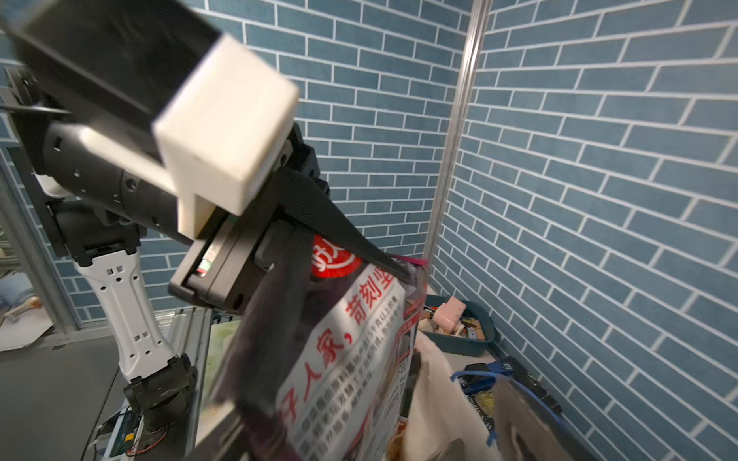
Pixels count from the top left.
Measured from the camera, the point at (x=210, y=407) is 7 centimeters away.
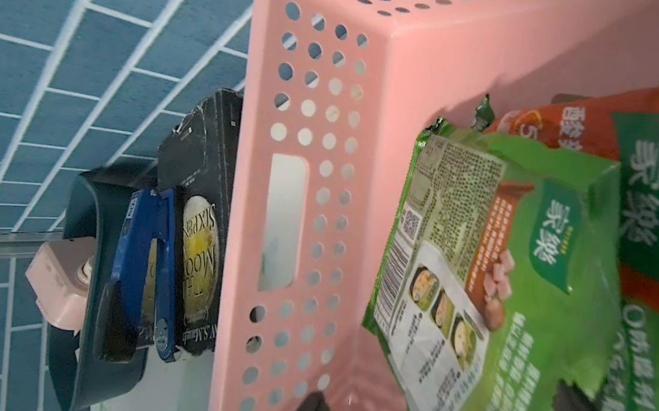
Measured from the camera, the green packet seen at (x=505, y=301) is 13 centimeters away.
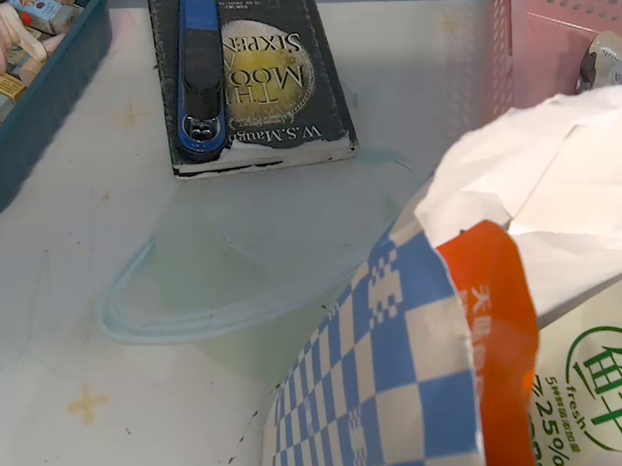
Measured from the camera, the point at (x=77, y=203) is 38 centimeters away.
